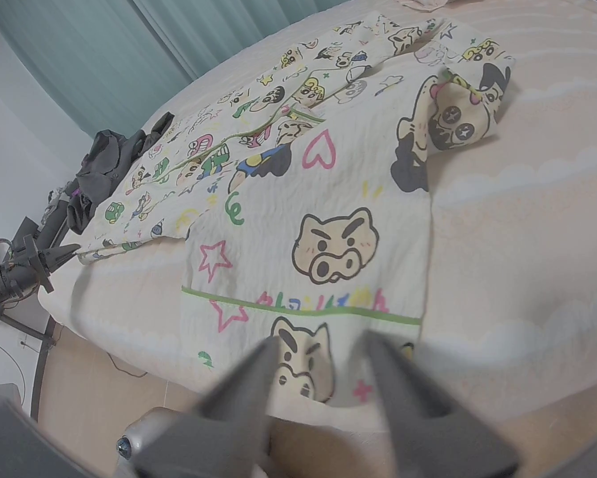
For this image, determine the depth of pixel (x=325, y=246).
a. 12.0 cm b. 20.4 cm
a
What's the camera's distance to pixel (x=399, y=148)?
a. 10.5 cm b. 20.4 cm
a
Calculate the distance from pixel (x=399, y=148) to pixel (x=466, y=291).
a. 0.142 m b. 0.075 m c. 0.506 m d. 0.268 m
b
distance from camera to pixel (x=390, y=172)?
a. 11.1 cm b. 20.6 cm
a
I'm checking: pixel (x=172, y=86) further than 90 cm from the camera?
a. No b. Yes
b
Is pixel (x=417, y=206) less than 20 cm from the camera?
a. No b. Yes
b
